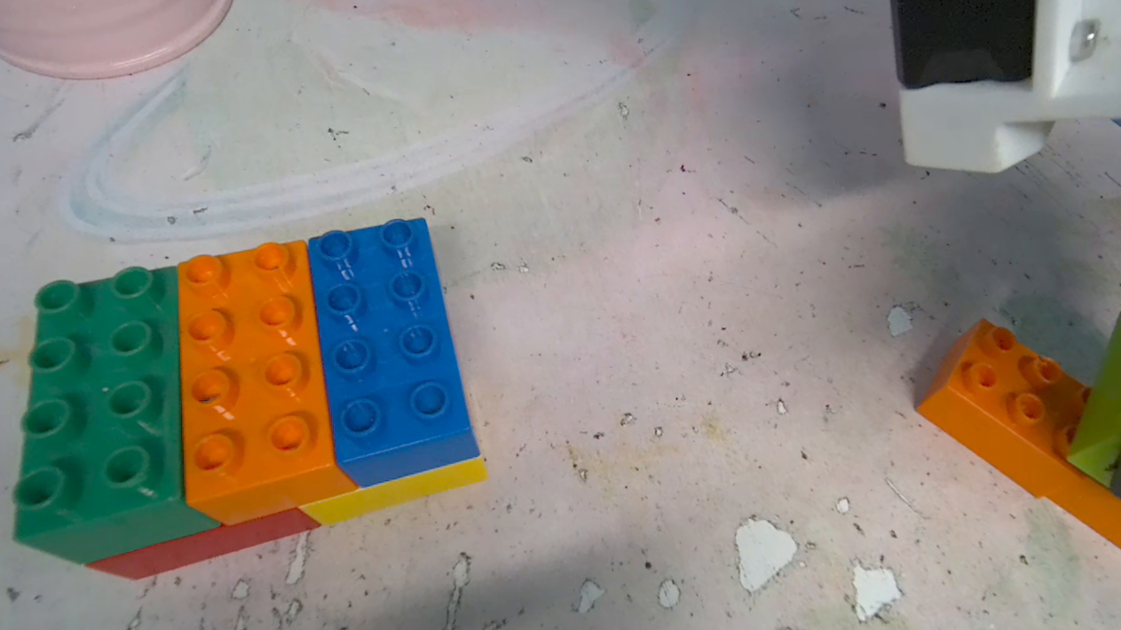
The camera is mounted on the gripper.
Could you estimate how far the blue brick near x=393, y=378 is from the camera in mm? Answer: 150 millimetres
How far does the part-built block near x=257, y=429 extend at its longest in mm? Answer: 64 millimetres
Guess how far the part-built block near x=257, y=429 is from the lens. Measure in mm. Answer: 142 millimetres
how long is the thing, the blue brick near x=393, y=378
Measure in mm. Answer: 65 millimetres
